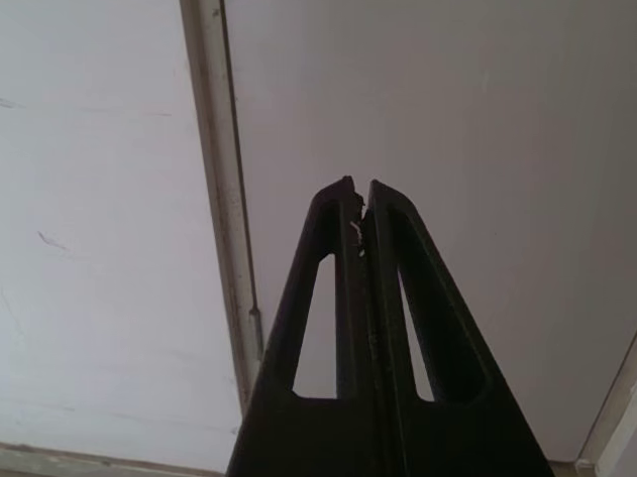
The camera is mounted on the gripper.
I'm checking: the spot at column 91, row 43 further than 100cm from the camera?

nope

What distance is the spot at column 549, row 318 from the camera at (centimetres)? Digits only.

86.2

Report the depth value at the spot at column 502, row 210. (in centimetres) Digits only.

75.7

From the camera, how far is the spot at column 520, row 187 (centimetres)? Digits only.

73.2

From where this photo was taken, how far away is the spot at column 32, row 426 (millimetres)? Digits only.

1192

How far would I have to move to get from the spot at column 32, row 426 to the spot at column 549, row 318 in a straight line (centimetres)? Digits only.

91.3

